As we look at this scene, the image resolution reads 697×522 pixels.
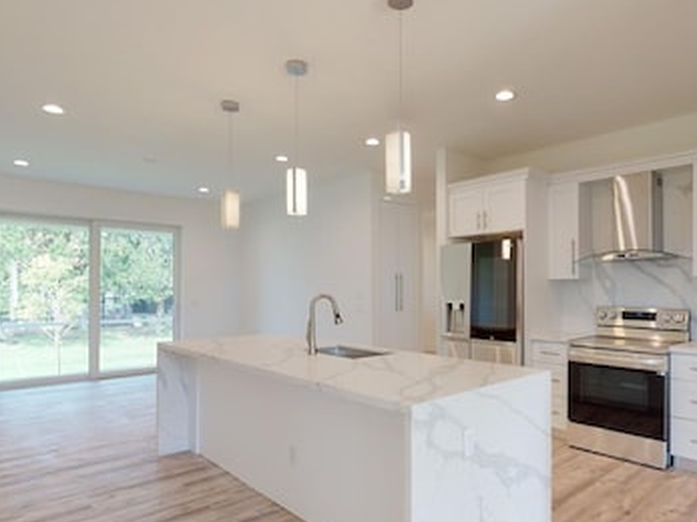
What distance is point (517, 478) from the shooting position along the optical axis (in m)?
2.06

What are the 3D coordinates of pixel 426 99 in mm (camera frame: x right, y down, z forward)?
(590, -1154, 3536)

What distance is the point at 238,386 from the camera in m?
3.39

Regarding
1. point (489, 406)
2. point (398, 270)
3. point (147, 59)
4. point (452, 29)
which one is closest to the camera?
point (489, 406)

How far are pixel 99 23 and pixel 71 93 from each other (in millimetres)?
1201

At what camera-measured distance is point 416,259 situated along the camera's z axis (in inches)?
246

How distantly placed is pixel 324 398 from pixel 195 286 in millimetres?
5846

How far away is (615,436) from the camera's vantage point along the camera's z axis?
131 inches

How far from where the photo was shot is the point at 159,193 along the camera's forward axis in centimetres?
755

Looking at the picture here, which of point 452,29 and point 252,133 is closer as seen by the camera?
point 452,29

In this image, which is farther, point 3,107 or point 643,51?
point 3,107

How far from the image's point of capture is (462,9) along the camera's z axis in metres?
2.40

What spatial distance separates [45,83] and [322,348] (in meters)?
2.56

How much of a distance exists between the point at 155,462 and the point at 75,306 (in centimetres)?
410

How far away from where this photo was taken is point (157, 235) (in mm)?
7786

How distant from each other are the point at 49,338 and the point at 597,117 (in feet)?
23.1

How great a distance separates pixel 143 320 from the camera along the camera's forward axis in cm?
760

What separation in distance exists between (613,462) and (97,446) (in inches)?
159

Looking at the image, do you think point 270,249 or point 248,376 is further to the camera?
point 270,249

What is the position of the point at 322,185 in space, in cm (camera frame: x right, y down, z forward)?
(-29, -96, 651)

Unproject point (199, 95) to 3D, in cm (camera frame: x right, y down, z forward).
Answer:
(-102, -116, 367)

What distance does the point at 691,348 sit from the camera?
309cm

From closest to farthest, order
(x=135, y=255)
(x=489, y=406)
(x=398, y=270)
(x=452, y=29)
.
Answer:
(x=489, y=406)
(x=452, y=29)
(x=398, y=270)
(x=135, y=255)
